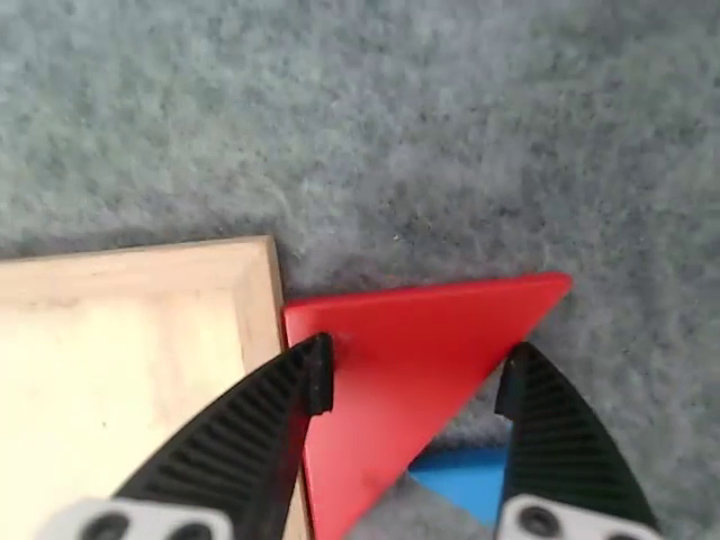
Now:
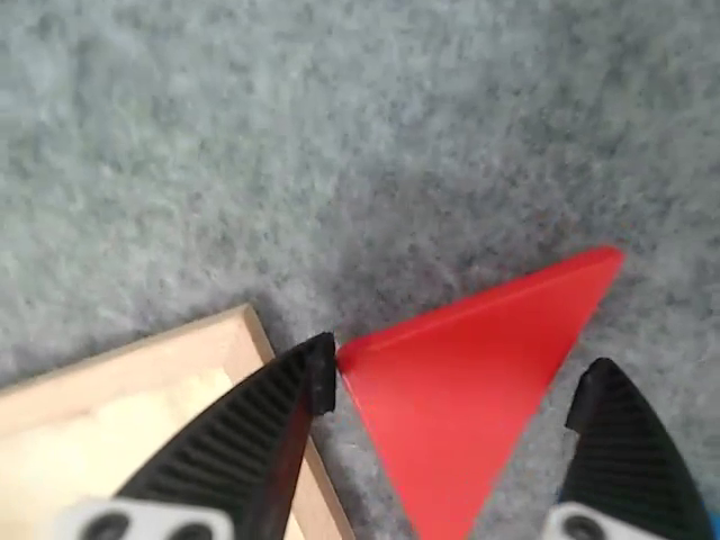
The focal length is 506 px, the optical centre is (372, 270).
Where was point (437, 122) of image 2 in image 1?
[254, 33]
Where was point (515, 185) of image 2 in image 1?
[338, 96]
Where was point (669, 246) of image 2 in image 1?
[494, 156]
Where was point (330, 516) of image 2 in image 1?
hidden
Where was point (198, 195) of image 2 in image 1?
[24, 116]
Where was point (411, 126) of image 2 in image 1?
[229, 38]
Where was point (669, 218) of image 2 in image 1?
[491, 127]
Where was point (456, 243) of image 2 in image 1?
[285, 159]
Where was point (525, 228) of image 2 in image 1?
[352, 142]
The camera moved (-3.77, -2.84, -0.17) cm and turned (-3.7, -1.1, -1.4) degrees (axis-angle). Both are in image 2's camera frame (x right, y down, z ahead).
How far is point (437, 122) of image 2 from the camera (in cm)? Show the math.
Same point in image 1: (254, 33)
Lens distortion: small
Corrected for the turn = (254, 33) rotated by (3.7, 1.1, 1.4) degrees = (267, -10)
Shift in x = 267 - 437 = -170 px
Pixels from centre = 267 - 372 = -105 px
Depth = (focal length × move right - pixels from centre × move ahead) / shift = (506 × (-3.77) - (-105) × (-0.17)) / (-170) = (-1907.62 - 17.85) / (-170) = -1925.47 / (-170) = 11.3 cm
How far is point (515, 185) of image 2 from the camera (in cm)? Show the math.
Same point in image 1: (338, 96)
Lens distortion: small
Corrected for the turn = (338, 96) rotated by (3.7, 1.1, 1.4) degrees = (352, 58)
Shift in x = 352 - 515 = -163 px
Pixels from centre = 352 - 372 = -20 px
Depth = (focal length × move right - pixels from centre × move ahead) / shift = (506 × (-3.77) - (-20) × (-0.17)) / (-163) = (-1907.62 - 3.4) / (-163) = -1911.02 / (-163) = 11.7 cm
